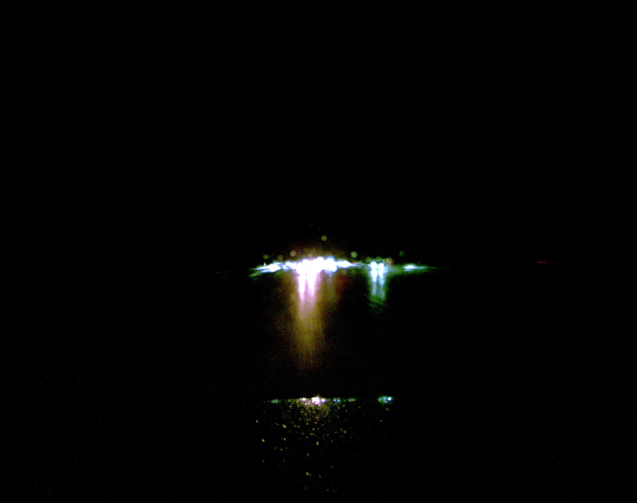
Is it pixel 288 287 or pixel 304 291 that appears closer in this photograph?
pixel 304 291

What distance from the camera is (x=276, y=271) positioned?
3909 cm

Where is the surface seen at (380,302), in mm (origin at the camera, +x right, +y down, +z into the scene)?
(2406, 1995, 10156)

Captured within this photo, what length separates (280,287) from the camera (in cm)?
1796

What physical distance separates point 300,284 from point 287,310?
1015 cm

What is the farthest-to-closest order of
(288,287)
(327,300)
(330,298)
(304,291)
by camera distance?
(288,287) → (304,291) → (330,298) → (327,300)

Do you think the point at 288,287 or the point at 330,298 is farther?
the point at 288,287

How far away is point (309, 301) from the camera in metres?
10.8

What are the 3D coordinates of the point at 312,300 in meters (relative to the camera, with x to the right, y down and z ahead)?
(-0.27, 2.12, 11.12)

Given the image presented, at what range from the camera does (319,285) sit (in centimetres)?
1807

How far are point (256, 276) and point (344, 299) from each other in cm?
2155

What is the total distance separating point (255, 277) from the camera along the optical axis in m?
29.3

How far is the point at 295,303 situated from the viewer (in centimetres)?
1045

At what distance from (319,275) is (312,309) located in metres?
20.4

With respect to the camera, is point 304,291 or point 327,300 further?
point 304,291

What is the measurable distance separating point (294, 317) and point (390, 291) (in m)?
7.13

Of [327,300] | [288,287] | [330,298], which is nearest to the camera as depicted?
[327,300]

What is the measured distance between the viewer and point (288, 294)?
13.5 metres

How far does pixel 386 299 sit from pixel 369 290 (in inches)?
144

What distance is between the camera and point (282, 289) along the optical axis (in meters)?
16.2

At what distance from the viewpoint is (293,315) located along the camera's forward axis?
815cm

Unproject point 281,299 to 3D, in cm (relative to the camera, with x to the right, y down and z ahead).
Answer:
(-168, 219, 1189)

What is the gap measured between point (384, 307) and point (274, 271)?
3115 centimetres
